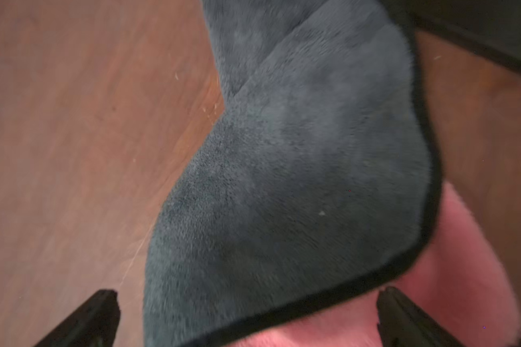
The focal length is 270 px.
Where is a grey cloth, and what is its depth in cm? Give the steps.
Pixel: (299, 209)
Edge pixels: (197, 152), (439, 193)
Size in the image = sqrt((439 - 197)^2 + (193 - 152)^2) = 245 px
Physical size: about 13.1 cm
Distance = focal length * physical size / size in the image = 270 * 13.1 / 245 = 14.4 cm
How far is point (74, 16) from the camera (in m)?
0.20
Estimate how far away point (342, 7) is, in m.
0.15
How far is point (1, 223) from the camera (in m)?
0.19
